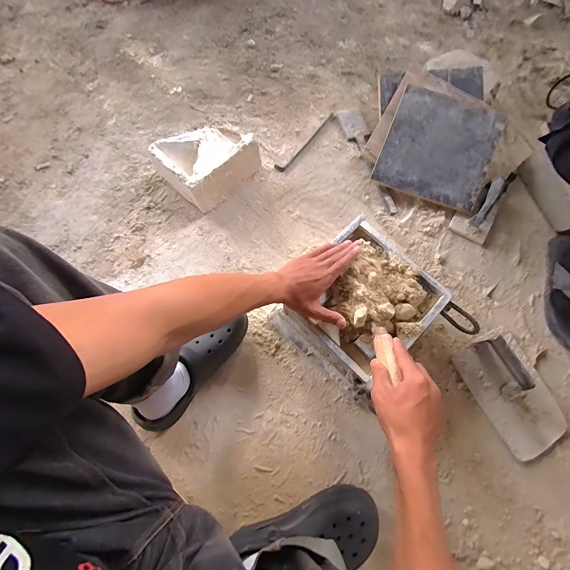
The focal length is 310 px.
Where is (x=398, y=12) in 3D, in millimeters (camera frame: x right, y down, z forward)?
(359, -867, 982)

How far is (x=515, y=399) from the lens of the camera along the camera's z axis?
616 mm

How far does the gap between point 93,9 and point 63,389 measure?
1.37 m

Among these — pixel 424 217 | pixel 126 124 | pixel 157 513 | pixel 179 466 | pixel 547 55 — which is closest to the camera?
pixel 157 513

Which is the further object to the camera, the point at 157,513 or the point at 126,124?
the point at 126,124

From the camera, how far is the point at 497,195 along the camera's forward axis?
27.08 inches

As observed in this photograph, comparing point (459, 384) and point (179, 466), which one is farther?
point (459, 384)

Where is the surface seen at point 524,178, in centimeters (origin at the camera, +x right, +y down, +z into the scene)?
(60.1, -26.7, 77.6)

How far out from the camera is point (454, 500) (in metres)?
0.58

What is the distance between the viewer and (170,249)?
0.72 m

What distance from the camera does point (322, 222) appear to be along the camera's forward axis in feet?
2.46

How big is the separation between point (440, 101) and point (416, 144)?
0.380ft

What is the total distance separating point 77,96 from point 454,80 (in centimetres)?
101.1

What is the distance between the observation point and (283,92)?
882 mm

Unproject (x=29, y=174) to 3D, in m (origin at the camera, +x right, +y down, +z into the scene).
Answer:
(-0.648, -0.281, 0.785)

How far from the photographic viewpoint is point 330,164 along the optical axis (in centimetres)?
79.4

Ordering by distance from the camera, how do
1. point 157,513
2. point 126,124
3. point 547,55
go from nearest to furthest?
point 157,513, point 126,124, point 547,55

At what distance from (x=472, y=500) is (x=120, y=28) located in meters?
1.55

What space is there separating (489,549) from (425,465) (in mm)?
429

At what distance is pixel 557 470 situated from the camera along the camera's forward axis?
58.8 centimetres

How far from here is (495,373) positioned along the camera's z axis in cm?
63.1

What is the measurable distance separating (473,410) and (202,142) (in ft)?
2.69

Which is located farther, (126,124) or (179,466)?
(126,124)
